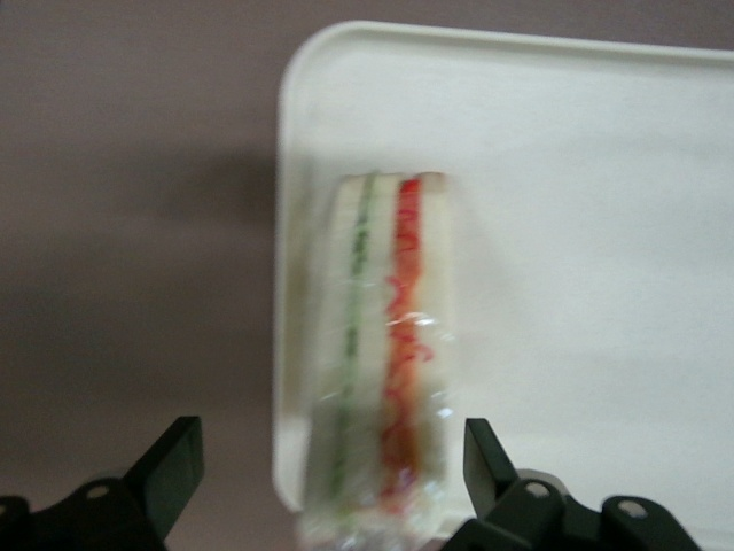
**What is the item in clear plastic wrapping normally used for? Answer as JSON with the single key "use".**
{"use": "eating"}

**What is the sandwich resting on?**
The sandwich is resting on a white tray.

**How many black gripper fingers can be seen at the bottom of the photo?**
Two gripper fingers

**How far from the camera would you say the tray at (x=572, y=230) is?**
Maybe 214 mm.

